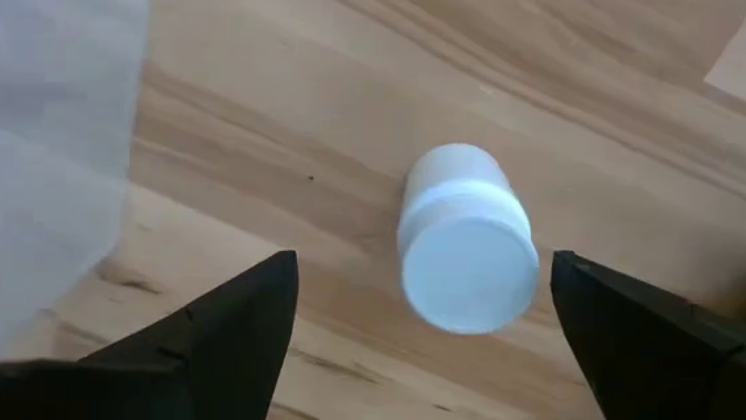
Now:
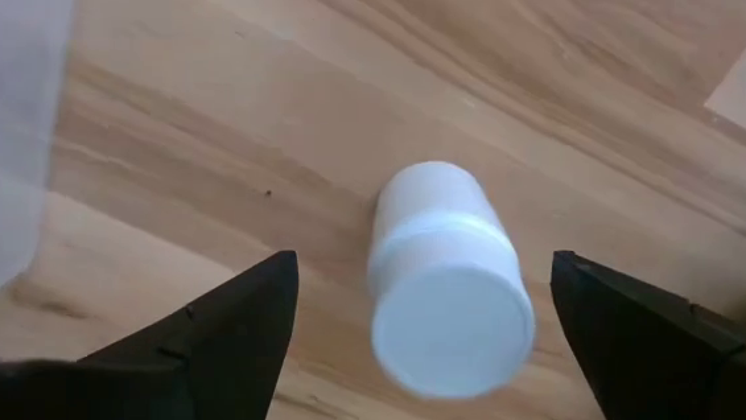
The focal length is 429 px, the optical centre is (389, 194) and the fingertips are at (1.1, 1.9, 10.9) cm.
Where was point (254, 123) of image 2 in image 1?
[297, 117]
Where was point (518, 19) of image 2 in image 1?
[524, 12]
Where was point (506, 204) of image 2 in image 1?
[520, 177]
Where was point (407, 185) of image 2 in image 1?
[431, 163]
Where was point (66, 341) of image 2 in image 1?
[140, 314]
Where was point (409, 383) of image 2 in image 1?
[437, 323]
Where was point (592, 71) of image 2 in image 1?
[595, 56]
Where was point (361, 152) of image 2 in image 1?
[390, 138]
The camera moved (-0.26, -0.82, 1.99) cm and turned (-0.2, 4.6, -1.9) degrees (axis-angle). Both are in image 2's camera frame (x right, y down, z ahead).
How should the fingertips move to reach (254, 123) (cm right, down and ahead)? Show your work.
Same point in image 1: (297, 117)
Lens distortion: small
Without the rotation = (297, 117) rotated by (0.2, -4.6, 1.9) degrees = (263, 110)
Parallax in y = 110 - 123 = -13 px
Pixels from centre = 110 - 194 = -84 px
Depth = (focal length * move down - pixels from centre * move ahead) / parallax = (429 * (-0.82) - (-84) * 1.99) / (-13) = (-351.78 - (-167.16)) / (-13) = -184.62 / (-13) = 14.2 cm
Right of the camera = (x - centre x) * depth / focal length = (254 - 389) * 14.2 / 429 = -4.5 cm
Down from the camera = (y - centre y) * depth / focal length = (123 - 194) * 14.2 / 429 = -2.4 cm
Offset = (right, down, depth) - fingertips = (-4.5, -2.4, 14.2) - (1.1, 1.9, 10.9) = (-5.6, -4.3, 3.3) cm
Is that point where the fingertips would close? no
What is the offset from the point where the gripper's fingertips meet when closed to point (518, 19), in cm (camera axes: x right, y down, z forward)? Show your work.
Same point in image 1: (524, 12)
Lens distortion: small
Without the rotation = (524, 12) rotated by (0.2, -4.6, 1.9) degrees = (493, 18)
Parallax in x = 493 - 518 = -25 px
Pixels from centre = 493 - 389 = 104 px
Depth = (focal length * move right - pixels from centre * move ahead) / parallax = (429 * (-0.26) - 104 * 1.99) / (-25) = (-111.54 - 206.96) / (-25) = -318.5 / (-25) = 12.7 cm
Right of the camera = (x - centre x) * depth / focal length = (518 - 389) * 12.7 / 429 = 3.8 cm
Down from the camera = (y - centre y) * depth / focal length = (19 - 194) * 12.7 / 429 = -5.2 cm
Offset = (right, down, depth) - fingertips = (3.8, -5.2, 12.7) - (1.1, 1.9, 10.9) = (2.7, -7.1, 1.8) cm
Is that point where the fingertips would close? no
